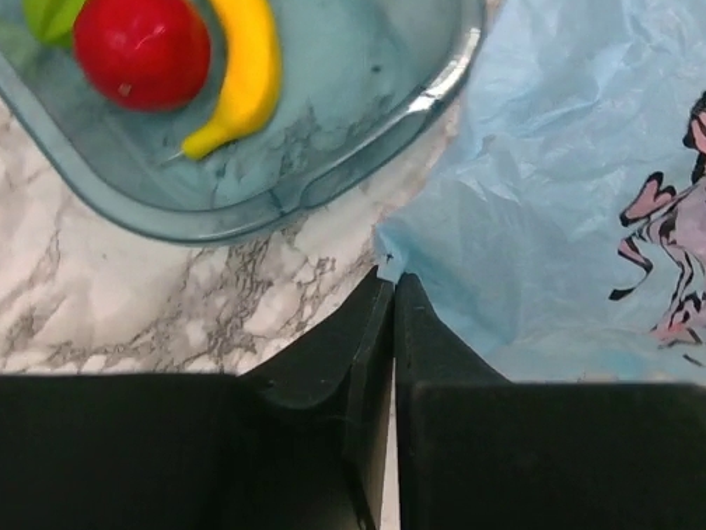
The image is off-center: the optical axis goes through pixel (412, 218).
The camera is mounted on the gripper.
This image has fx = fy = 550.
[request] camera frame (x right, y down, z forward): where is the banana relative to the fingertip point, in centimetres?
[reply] -9.2, -10.0, 18.6
